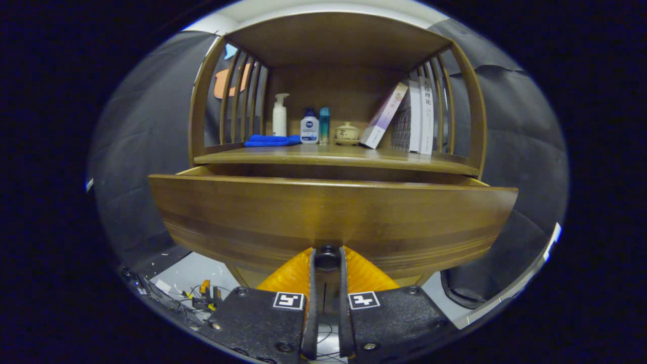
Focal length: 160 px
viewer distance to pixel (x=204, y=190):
0.139 metres
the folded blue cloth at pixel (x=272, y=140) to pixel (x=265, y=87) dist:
0.288 metres
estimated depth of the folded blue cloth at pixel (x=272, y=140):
0.417 metres
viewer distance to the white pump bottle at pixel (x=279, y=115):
0.454 metres
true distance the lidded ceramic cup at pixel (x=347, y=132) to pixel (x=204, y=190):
0.421 metres
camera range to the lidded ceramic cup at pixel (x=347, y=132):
0.465 metres
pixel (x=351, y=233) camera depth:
0.146 metres
